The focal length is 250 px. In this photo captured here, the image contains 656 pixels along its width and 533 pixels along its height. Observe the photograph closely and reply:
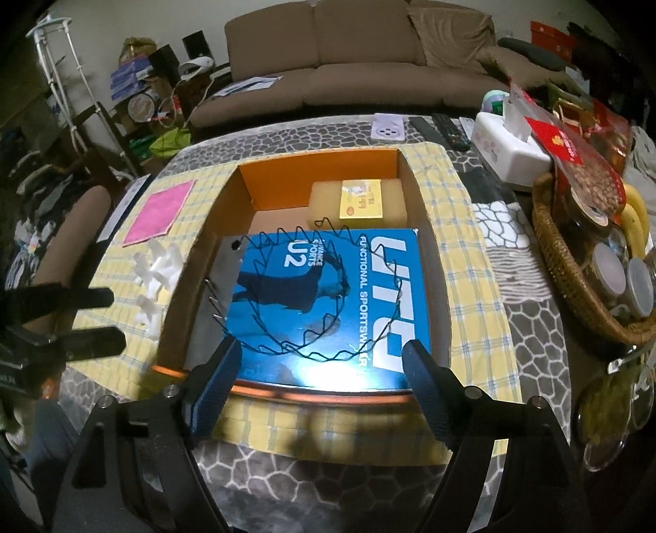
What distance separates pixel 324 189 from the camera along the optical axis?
32.0cm

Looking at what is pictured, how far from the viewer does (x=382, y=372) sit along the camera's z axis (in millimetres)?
186

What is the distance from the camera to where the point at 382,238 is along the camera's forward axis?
0.850 feet

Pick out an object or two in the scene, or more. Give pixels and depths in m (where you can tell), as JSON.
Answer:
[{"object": "brown sofa", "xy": [348, 53]}, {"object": "white tissue box", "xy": [508, 151], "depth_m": 0.308}, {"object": "packet", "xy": [328, 294], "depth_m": 0.231}]

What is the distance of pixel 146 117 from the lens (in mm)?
1186

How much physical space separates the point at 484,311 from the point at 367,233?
0.555 ft

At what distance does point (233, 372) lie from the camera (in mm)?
99

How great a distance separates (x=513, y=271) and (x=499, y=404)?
0.978ft

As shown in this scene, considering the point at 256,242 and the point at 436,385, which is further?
the point at 256,242

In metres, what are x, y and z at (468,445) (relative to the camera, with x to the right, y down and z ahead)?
(0.041, 0.049, 0.050)

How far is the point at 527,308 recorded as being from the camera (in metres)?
0.24

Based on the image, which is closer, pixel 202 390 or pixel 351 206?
pixel 202 390

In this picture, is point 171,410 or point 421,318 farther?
point 421,318

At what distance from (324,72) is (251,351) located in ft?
4.40

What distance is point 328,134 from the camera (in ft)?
1.76

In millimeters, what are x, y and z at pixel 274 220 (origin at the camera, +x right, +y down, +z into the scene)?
(-75, -81, 387)

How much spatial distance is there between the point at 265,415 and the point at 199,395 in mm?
190

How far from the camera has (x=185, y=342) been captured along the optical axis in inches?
8.79
